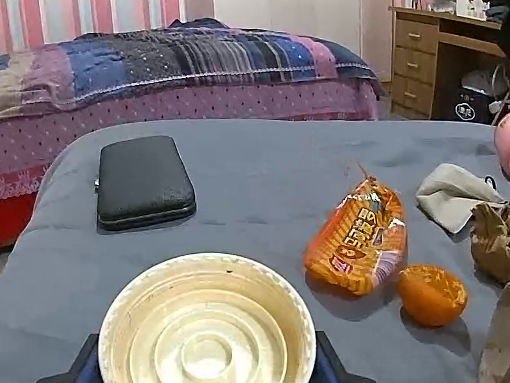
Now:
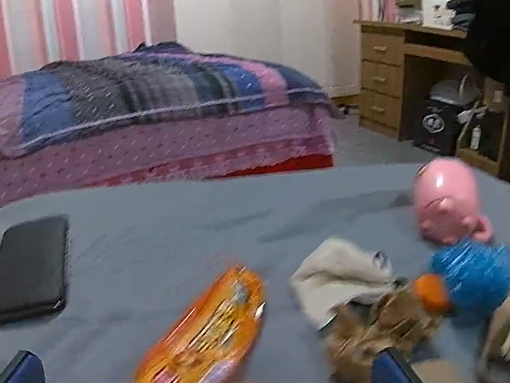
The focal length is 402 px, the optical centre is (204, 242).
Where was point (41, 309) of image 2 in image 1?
[169, 212]
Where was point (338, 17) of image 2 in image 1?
[373, 4]
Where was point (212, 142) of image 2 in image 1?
[263, 109]
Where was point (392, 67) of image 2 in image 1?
[426, 55]
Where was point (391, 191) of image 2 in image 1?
[473, 139]
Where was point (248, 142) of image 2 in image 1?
[297, 112]
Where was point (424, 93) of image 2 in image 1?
[456, 81]
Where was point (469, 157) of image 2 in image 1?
hidden
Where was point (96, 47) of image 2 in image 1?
[131, 21]
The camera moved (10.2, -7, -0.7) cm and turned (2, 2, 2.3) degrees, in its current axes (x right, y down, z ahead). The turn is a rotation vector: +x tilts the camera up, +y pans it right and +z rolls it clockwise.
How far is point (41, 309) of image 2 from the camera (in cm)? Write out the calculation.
In image 1: (169, 212)
Lens distortion: too large to triangulate
Estimated depth ≈ 32.0 cm
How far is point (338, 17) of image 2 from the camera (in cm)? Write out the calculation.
In image 1: (373, 4)
Lens distortion: too large to triangulate
Estimated depth ≈ 265.5 cm
